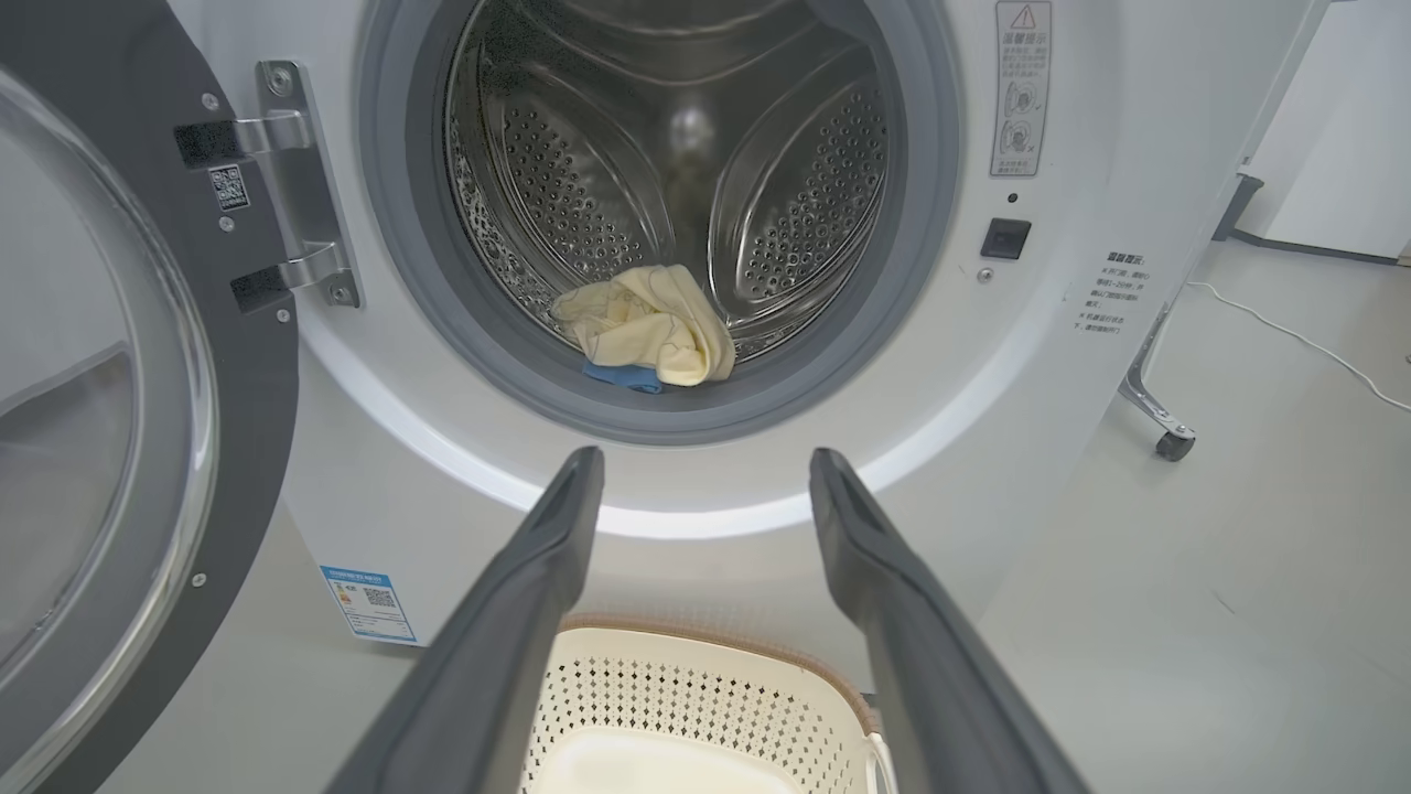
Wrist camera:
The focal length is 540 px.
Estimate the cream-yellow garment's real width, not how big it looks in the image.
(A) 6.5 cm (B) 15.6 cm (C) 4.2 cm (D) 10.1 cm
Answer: D
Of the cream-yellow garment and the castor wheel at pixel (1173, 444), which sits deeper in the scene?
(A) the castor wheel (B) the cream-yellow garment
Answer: A
